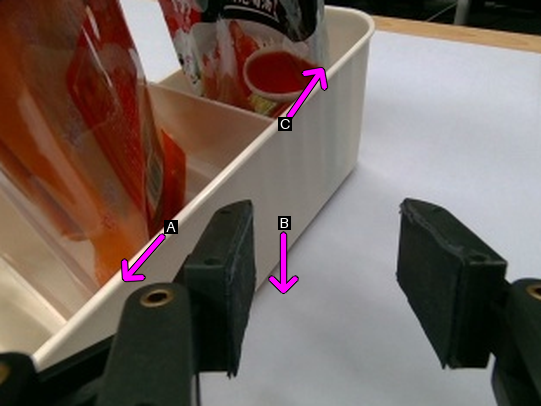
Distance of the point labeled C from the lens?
0.162 metres, roughly.

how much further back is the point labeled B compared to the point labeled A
It's 0.109 metres deeper.

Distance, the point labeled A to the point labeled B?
0.120 metres

